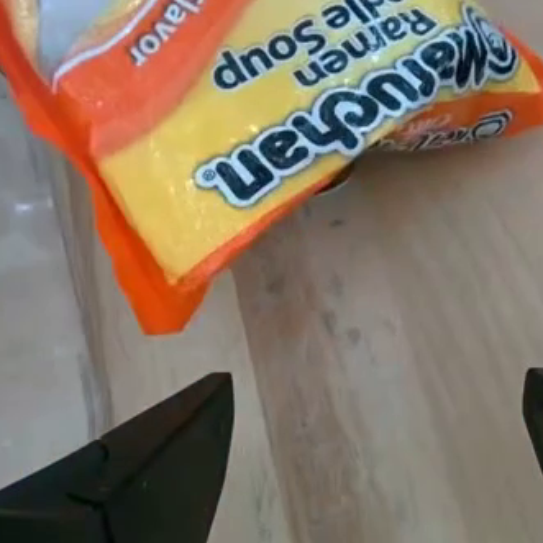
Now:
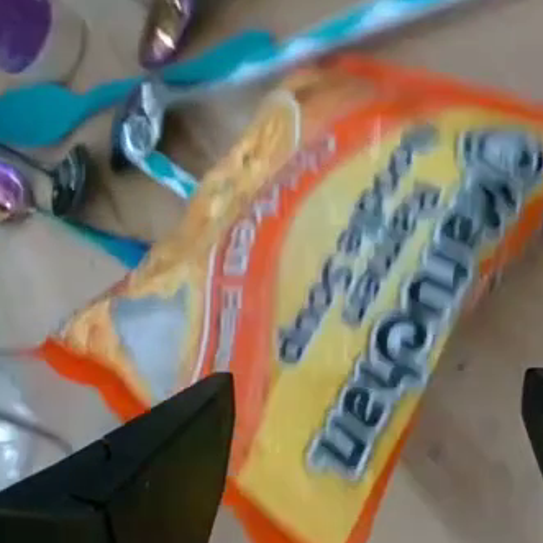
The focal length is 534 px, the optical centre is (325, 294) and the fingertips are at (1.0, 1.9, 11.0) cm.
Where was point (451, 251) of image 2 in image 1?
[424, 71]
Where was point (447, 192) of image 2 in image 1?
[440, 28]
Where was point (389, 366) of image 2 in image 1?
[326, 128]
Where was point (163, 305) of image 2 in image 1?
out of view
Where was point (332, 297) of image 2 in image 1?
[294, 52]
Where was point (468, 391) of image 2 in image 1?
[333, 242]
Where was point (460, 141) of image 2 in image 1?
[462, 6]
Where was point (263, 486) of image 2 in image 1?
[131, 179]
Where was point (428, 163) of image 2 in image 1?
[434, 0]
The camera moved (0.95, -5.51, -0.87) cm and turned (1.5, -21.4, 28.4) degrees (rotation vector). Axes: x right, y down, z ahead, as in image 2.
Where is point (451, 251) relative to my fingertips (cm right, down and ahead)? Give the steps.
Same point in image 1: (424, 71)
Lens distortion: small
Corrected for the turn = (424, 71) rotated by (-1.5, 21.4, -28.4) degrees = (509, -9)
Shift in y = -9 − 251 = -260 px
Pixels from centre = -9 − 294 = -303 px
Depth = (focal length × move down − pixels from centre × move ahead) ÷ shift = (534 × (-5.51) − (-303) × (-0.87)) ÷ (-260) = (-2942.34 − 263.61) ÷ (-260) = -3205.95 ÷ (-260) = 12.3 cm
Right of the camera = (x − centre x) × depth ÷ focal length = (451 − 325) × 12.3 ÷ 534 = 2.9 cm
Down from the camera = (y − centre y) × depth ÷ focal length = (251 − 294) × 12.3 ÷ 534 = -1.0 cm
Offset = (right, down, depth) − fingertips = (2.9, -1.0, 12.3) − (1.0, 1.9, 11.0) = (1.9, -2.9, 1.3) cm
Between the fingers? no
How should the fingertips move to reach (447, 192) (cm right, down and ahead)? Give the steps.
Same point in image 1: (440, 28)
Lens distortion: small
Corrected for the turn = (440, 28) rotated by (-1.5, 21.4, -28.4) degrees = (502, -59)
Shift in y = -59 − 192 = -251 px
Pixels from centre = -59 − 294 = -353 px
Depth = (focal length × move down − pixels from centre × move ahead) ÷ shift = (534 × (-5.51) − (-353) × (-0.87)) ÷ (-251) = (-2942.34 − 307.11) ÷ (-251) = -3249.45 ÷ (-251) = 12.9 cm
Right of the camera = (x − centre x) × depth ÷ focal length = (447 − 325) × 12.9 ÷ 534 = 2.9 cm
Down from the camera = (y − centre y) × depth ÷ focal length = (192 − 294) × 12.9 ÷ 534 = -2.5 cm
Offset = (right, down, depth) − fingertips = (2.9, -2.5, 12.9) − (1.0, 1.9, 11.0) = (1.9, -4.4, 1.9) cm
Between the fingers? no
